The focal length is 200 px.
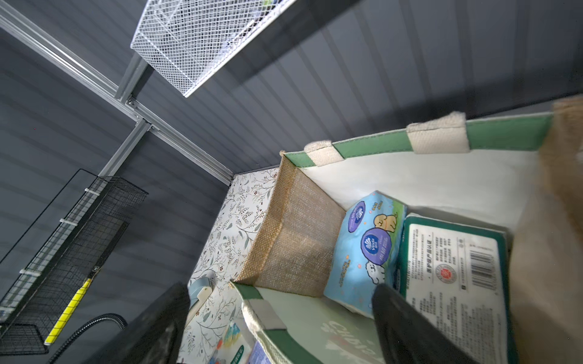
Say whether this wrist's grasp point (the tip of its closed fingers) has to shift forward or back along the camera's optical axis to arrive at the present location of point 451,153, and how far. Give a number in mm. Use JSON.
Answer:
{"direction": "forward", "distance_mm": 75}

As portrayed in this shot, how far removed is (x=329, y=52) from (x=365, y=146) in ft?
0.794

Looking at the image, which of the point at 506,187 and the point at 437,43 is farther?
the point at 437,43

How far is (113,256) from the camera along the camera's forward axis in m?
0.624

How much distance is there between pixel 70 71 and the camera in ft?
1.891

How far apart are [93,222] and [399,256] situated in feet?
2.488

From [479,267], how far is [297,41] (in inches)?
15.65

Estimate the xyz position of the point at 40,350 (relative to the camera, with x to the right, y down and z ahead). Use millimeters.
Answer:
(-500, 333, 422)

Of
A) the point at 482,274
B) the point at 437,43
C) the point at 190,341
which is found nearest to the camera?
the point at 482,274

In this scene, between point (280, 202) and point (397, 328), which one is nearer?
point (397, 328)

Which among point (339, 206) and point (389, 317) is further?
point (339, 206)

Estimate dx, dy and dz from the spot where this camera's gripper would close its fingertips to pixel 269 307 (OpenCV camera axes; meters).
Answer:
(-0.015, 0.077, 0.122)

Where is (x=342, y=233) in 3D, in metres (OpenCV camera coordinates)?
(0.089, 0.076, 0.306)

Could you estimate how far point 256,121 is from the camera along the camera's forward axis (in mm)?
586

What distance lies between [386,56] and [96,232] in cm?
81.4

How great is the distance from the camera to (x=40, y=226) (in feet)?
1.691

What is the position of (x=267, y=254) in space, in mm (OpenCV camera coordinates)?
(-20, 88, 257)

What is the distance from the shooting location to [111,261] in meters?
0.619

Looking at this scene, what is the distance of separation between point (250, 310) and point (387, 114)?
16.95 inches

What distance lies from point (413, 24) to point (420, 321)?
37.4cm

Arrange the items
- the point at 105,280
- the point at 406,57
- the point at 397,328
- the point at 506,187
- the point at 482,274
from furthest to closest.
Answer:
the point at 105,280, the point at 406,57, the point at 482,274, the point at 506,187, the point at 397,328

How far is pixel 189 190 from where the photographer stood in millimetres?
807

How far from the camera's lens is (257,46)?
0.407 metres

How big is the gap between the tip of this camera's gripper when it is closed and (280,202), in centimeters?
17.5

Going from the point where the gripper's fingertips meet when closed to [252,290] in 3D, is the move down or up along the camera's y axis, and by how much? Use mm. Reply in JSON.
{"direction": "down", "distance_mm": 71}

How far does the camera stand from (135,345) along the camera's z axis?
0.208ft

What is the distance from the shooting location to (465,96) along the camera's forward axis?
0.356m
